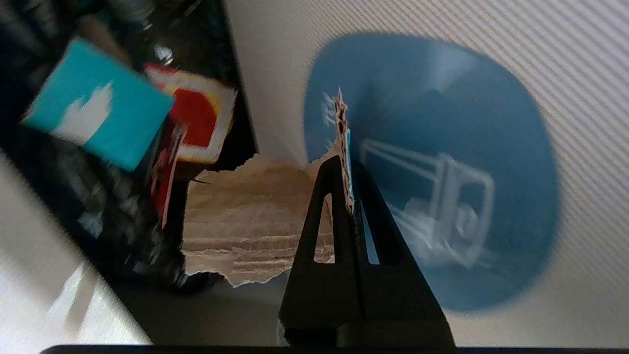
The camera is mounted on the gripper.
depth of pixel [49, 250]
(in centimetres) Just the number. 10
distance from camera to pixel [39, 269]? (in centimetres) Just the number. 9
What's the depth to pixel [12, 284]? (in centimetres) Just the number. 9
